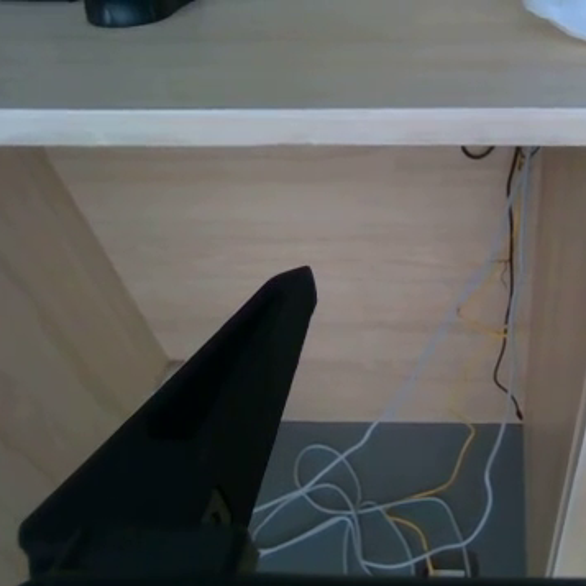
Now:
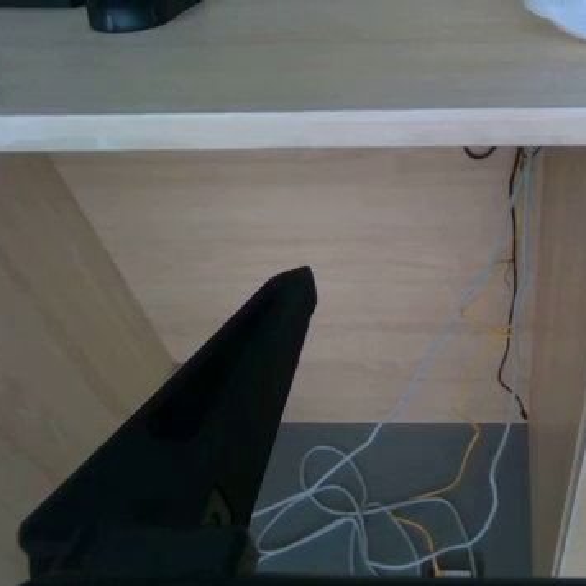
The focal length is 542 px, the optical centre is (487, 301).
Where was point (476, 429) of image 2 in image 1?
[471, 428]
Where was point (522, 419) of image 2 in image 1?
[517, 419]
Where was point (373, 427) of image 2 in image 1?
[368, 426]
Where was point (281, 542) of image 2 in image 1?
[275, 541]
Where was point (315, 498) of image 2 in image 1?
[309, 496]
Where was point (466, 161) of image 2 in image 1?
[464, 161]
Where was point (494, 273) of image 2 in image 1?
[491, 273]
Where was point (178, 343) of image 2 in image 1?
[173, 341]
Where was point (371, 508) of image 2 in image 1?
[366, 507]
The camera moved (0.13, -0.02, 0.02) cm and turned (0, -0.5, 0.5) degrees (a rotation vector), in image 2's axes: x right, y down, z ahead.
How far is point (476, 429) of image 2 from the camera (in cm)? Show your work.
In image 1: (471, 428)
Lens distortion: small
With the camera's turn undone = (471, 428) rotated by (0, 0.5, -0.5) degrees = (477, 428)
Parallax in x = 477 - 476 = 1 px, too small to triangulate
Estimated depth: about 112.3 cm
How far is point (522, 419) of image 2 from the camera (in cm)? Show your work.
In image 1: (517, 419)
Lens distortion: small
With the camera's turn undone = (517, 419) rotated by (0, 0.5, -0.5) degrees = (523, 419)
Parallax in x = 523 - 522 = 1 px, too small to triangulate
Estimated depth: about 110.0 cm
